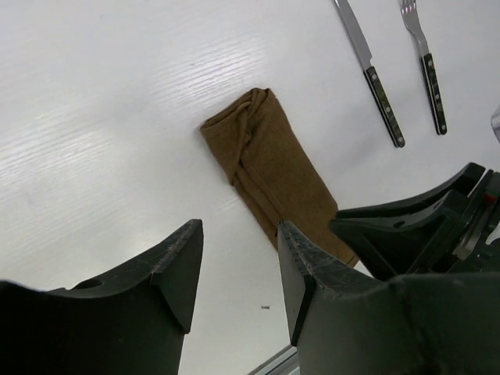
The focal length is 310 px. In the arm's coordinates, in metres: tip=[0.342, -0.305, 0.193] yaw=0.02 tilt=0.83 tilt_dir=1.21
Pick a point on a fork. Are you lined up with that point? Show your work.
Fork: pixel (431, 77)
Spot straight below the gripper: (182, 186)
Offset right in the picture ~ 0.333 m
Offset up in the picture ~ 0.131 m
Picture right, in the arm's axes = (cos(yaw), sin(yaw)) = (cos(0.02), sin(0.02)) = (1.000, 0.020)
Picture up, in the arm's axes = (-sin(yaw), cos(yaw)) = (-0.020, 1.000)
Move = offset right * picture right + offset up * picture up = 0.333 * (1.000, 0.020) + 0.131 * (-0.020, 1.000) = (0.330, 0.138) m
Goal = tip + move = (0.342, -0.305) + (0.330, 0.138) = (0.672, -0.167) m
Distance to move = sqrt(0.330**2 + 0.138**2) = 0.358 m
Lined up (within 0.02 m)? 0.358 >= 0.02, so no
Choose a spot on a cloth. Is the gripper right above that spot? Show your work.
Cloth: pixel (251, 138)
Spot straight below the gripper: (182, 186)
Offset right in the picture ~ 0.069 m
Offset up in the picture ~ 0.048 m
Picture right, in the arm's axes = (cos(yaw), sin(yaw)) = (cos(0.02), sin(0.02)) = (1.000, 0.020)
Picture up, in the arm's axes = (-sin(yaw), cos(yaw)) = (-0.020, 1.000)
Move = offset right * picture right + offset up * picture up = 0.069 * (1.000, 0.020) + 0.048 * (-0.020, 1.000) = (0.068, 0.049) m
Goal = tip + move = (0.342, -0.305) + (0.068, 0.049) = (0.410, -0.256) m
Distance to move = sqrt(0.068**2 + 0.049**2) = 0.084 m
Lined up (within 0.02 m)? 0.084 >= 0.02, so no
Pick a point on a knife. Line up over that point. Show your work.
Knife: pixel (349, 21)
Spot straight below the gripper: (182, 186)
Offset right in the picture ~ 0.197 m
Offset up in the picture ~ 0.184 m
Picture right, in the arm's axes = (cos(yaw), sin(yaw)) = (cos(0.02), sin(0.02)) = (1.000, 0.020)
Picture up, in the arm's axes = (-sin(yaw), cos(yaw)) = (-0.020, 1.000)
Move = offset right * picture right + offset up * picture up = 0.197 * (1.000, 0.020) + 0.184 * (-0.020, 1.000) = (0.193, 0.188) m
Goal = tip + move = (0.342, -0.305) + (0.193, 0.188) = (0.535, -0.117) m
Distance to move = sqrt(0.193**2 + 0.188**2) = 0.269 m
Lined up before moving (within 0.02 m)? 0.269 >= 0.02, so no
